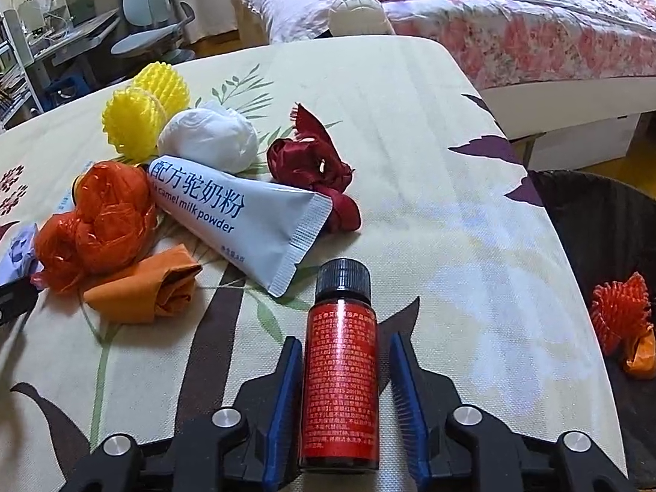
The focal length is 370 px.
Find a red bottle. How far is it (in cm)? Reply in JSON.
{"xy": [340, 380], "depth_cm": 10.1}
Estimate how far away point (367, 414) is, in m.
0.097
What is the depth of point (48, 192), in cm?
21.8
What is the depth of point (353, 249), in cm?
15.7
